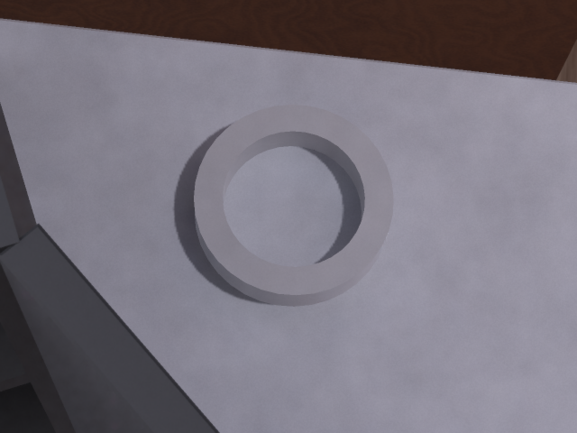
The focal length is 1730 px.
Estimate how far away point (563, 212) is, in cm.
95.2
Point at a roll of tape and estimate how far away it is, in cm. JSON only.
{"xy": [298, 133], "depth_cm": 93.8}
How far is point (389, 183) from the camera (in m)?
0.927
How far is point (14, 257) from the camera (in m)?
0.459
